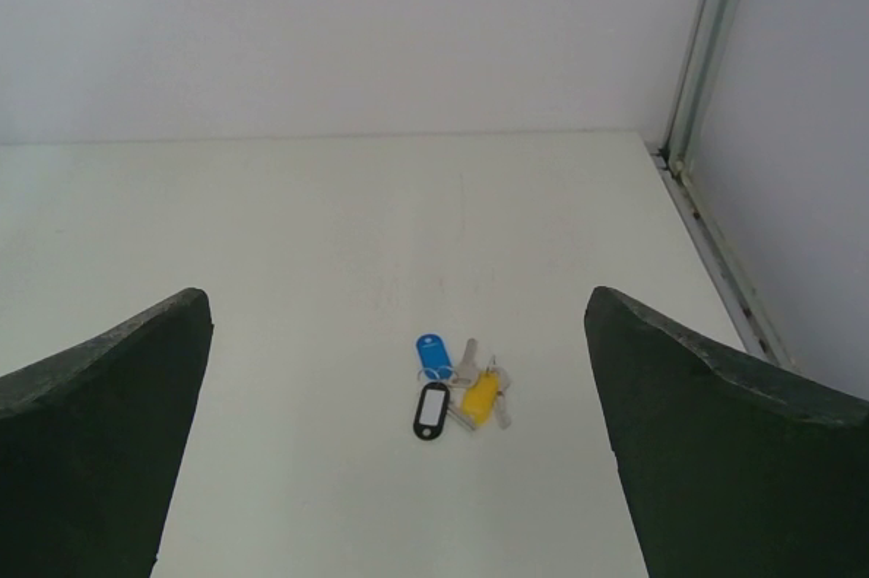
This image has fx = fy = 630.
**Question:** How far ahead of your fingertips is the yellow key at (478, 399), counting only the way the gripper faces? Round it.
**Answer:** Ignoring sideways offset, the yellow key at (478, 399) is ahead of the fingertips along the tool axis by 0.12 m.

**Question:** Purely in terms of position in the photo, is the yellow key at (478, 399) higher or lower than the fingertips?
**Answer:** The yellow key at (478, 399) is lower in the photo.

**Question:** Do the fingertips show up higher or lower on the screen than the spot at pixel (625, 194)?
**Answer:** In the shot, the fingertips appear lower than the spot at pixel (625, 194).

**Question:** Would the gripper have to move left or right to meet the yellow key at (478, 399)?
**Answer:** With the gripper as reference, the yellow key at (478, 399) sits to the right.

